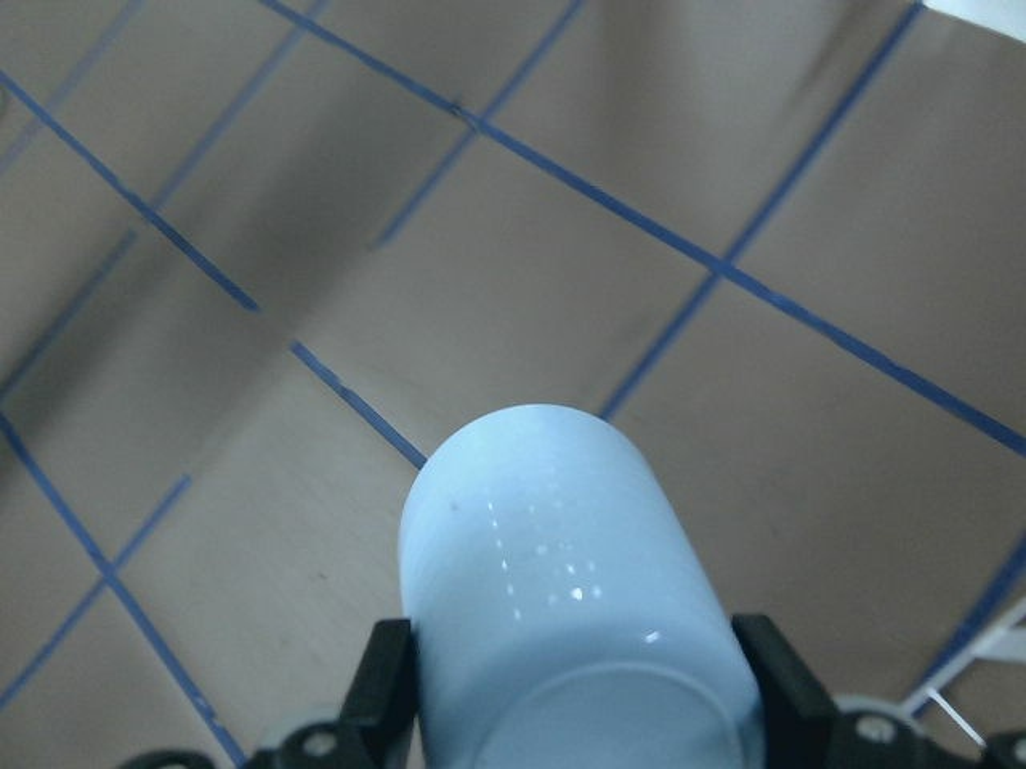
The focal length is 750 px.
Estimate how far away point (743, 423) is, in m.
0.504
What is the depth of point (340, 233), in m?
0.680
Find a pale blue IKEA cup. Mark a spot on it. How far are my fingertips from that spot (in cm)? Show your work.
Where the fingertips would meet: pixel (570, 652), depth: about 16.0 cm
Pale blue IKEA cup: pixel (579, 648), depth: about 12.0 cm
Forward = object depth - fingertip depth = 12.0 - 16.0 = -4.0 cm
Right of the fingertips: about -0.2 cm
Down from the fingertips: about -1.5 cm
Straight-line distance = sqrt(forward^2 + right^2 + down^2) = sqrt((-4.0)^2 + (-0.2)^2 + (-1.5)^2) = 4.3 cm
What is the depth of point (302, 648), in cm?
55.8
